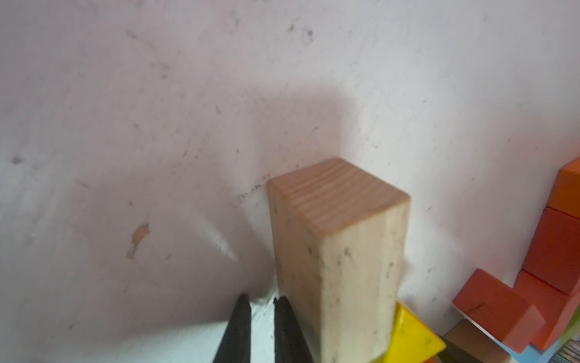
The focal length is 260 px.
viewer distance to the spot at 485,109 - 0.12 m
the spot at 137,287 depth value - 0.07 m
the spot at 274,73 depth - 0.07 m
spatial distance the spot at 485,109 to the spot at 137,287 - 0.15 m
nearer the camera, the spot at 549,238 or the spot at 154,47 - The spot at 154,47
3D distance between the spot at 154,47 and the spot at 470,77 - 0.12 m
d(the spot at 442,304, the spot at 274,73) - 0.19 m
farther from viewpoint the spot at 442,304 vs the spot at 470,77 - The spot at 442,304
